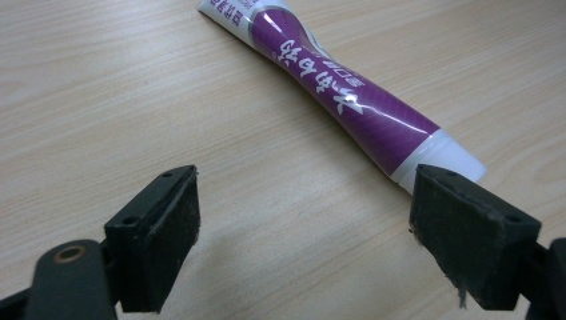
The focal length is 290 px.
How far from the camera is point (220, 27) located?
191 mm

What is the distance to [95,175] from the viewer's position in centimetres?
13.4

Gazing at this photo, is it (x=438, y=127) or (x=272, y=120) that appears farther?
(x=272, y=120)

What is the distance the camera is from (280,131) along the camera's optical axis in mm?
150

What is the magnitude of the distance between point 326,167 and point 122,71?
130mm

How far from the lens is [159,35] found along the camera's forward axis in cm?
18.5

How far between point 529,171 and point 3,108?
269mm

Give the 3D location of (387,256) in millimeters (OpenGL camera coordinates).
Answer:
(44, -40, -120)

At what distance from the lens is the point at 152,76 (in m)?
0.166

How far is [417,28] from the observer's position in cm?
19.7

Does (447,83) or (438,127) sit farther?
(447,83)

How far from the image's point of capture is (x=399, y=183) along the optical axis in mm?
125

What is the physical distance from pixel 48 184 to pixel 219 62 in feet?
0.353

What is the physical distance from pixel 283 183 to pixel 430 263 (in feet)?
0.231

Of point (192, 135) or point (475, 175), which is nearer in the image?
point (475, 175)

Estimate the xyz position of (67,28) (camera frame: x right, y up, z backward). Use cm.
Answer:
(-13.9, 8.5, -18.5)

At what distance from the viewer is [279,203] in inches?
5.14
